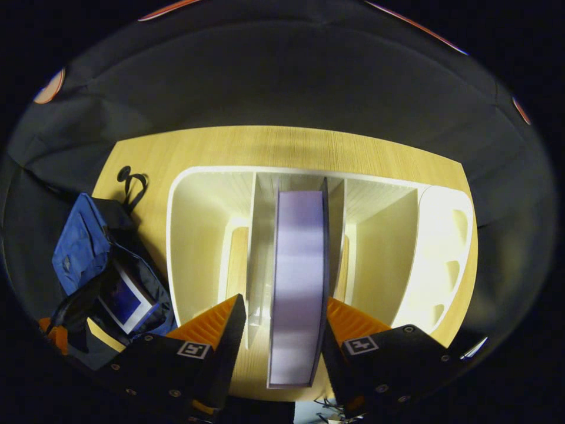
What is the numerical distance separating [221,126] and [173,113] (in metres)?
0.129

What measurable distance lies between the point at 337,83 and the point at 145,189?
1.534ft

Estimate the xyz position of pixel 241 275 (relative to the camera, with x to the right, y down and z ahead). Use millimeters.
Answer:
(-72, 127, 306)

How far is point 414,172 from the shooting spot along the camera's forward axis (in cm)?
35.2

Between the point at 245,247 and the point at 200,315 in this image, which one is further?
the point at 245,247

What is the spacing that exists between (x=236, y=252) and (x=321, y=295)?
0.236 metres

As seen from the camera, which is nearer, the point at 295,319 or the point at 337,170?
the point at 295,319

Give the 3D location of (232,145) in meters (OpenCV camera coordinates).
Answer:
(-0.111, -0.170, 0.388)

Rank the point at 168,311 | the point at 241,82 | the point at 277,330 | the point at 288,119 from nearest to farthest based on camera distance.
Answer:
the point at 277,330
the point at 241,82
the point at 168,311
the point at 288,119

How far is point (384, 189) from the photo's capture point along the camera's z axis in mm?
171

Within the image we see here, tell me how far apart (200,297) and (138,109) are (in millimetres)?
428

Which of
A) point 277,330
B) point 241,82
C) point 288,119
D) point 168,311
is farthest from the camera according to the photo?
point 288,119

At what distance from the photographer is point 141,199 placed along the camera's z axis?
359 millimetres

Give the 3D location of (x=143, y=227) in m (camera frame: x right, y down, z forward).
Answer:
(-0.314, 0.038, 0.340)

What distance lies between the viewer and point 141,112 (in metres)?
0.260

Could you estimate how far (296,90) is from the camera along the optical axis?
0.238 meters

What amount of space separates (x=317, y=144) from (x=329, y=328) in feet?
1.248

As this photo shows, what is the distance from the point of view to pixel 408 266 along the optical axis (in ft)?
0.513

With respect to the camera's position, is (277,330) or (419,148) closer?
(277,330)

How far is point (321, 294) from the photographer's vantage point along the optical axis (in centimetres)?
10.7

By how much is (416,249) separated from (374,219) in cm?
10.4

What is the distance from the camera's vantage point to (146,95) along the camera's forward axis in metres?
0.211

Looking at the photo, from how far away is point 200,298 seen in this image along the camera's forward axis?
23.7cm
